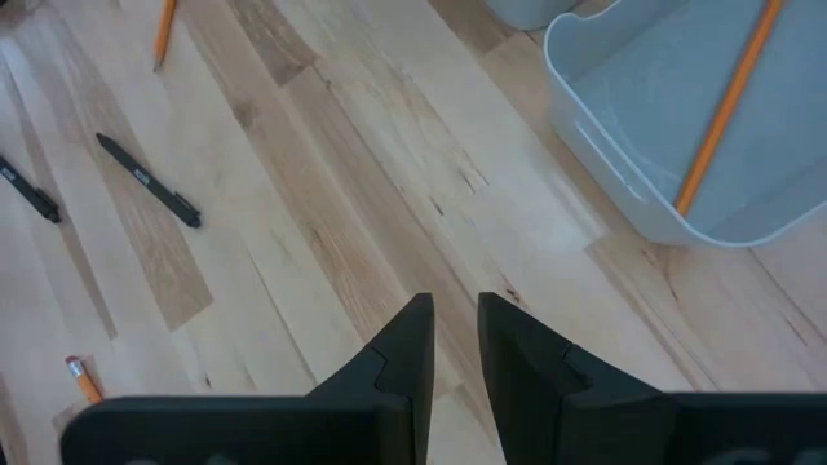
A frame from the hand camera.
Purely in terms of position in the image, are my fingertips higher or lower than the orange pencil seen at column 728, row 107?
The fingertips are lower in the image.

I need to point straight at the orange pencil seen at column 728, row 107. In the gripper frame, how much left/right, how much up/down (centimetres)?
To center the orange pencil seen at column 728, row 107 on the tool axis, the gripper moves 17.8 cm right and 4.0 cm up.

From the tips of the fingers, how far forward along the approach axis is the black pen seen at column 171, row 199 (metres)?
Along the tool axis, the black pen seen at column 171, row 199 sits beyond the tool tip by 0.230 m.

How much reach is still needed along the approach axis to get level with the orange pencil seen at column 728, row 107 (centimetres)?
In the pointing direction, the distance still to close between the jaws and the orange pencil seen at column 728, row 107 is 16.6 cm.

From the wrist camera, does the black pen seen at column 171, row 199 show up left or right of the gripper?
To bring the tool in line with the black pen seen at column 171, row 199, nudge it left.

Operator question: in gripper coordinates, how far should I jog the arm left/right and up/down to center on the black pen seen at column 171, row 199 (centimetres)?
To line the gripper up with the black pen seen at column 171, row 199 in its own frame, it should move 20.7 cm left and 3.6 cm down.

